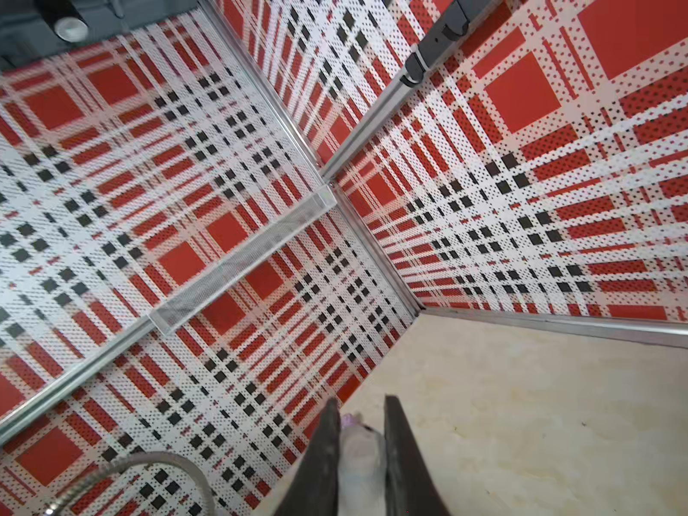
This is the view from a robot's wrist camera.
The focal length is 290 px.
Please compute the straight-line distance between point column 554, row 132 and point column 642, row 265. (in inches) 8.4 in
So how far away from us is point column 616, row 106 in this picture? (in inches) 11.4 in
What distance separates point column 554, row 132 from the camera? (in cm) 34.7 cm
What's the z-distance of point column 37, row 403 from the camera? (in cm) 55.1 cm
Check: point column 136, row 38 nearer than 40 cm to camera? no
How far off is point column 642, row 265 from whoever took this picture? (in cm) 36.6 cm
